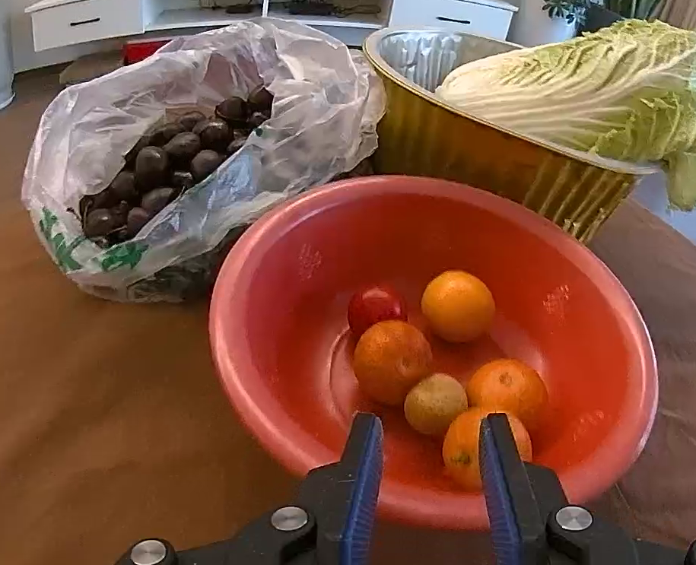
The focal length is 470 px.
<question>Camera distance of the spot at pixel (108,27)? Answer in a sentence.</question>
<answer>From the viewpoint of this photo, the spot at pixel (108,27) is 1.50 meters away.</answer>
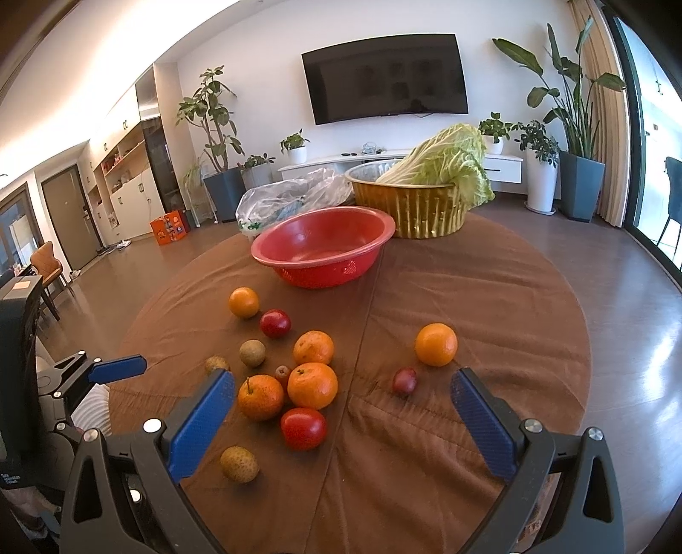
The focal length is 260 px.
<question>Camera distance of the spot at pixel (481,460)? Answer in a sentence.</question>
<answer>From the viewpoint of this photo, the spot at pixel (481,460) is 0.13 meters away.</answer>
